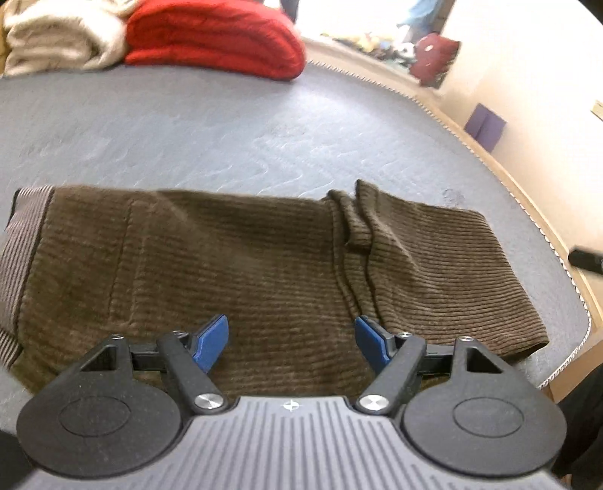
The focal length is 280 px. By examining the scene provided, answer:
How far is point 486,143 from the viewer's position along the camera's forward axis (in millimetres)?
1279

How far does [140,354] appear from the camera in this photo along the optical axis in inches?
3.37

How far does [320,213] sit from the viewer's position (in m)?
0.304

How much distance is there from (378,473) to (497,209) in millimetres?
930

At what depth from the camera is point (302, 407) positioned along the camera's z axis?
0.060m

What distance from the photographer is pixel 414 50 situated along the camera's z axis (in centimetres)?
130.8

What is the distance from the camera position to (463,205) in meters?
0.619

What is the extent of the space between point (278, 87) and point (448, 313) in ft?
2.560

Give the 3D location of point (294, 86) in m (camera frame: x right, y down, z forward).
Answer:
(-0.010, -0.547, 0.811)

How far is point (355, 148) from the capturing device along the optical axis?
599 mm

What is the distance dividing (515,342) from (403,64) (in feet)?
5.679

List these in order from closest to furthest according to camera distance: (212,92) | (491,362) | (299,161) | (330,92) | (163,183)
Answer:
1. (491,362)
2. (163,183)
3. (299,161)
4. (212,92)
5. (330,92)

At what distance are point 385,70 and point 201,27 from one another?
3.767 feet

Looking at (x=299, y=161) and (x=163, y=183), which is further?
(x=299, y=161)

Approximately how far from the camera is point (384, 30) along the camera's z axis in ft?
4.021

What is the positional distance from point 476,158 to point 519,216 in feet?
1.269

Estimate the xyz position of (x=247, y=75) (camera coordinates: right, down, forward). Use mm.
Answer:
(-160, -562, 756)

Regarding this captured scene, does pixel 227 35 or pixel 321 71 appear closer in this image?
pixel 227 35

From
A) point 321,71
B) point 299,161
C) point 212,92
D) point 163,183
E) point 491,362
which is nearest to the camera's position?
point 491,362

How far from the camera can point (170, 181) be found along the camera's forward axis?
0.347 m

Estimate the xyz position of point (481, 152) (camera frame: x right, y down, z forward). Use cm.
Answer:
(84.0, -45.9, 102.5)

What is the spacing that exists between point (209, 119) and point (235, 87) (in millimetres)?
246
